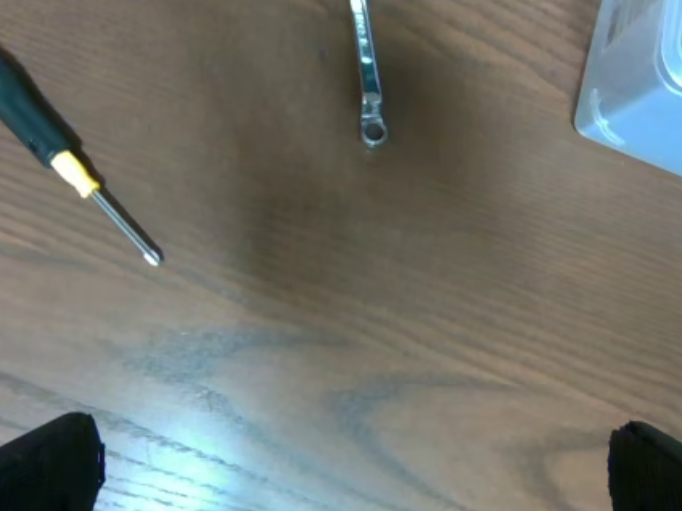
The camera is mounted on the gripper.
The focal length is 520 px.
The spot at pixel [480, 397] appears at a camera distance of 29.7 cm.
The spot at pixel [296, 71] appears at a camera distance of 30.4 cm.
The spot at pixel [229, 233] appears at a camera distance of 28.8 cm.
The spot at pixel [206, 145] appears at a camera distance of 29.2 cm.
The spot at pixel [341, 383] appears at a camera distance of 28.7 cm.
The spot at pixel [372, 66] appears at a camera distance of 30.2 cm.
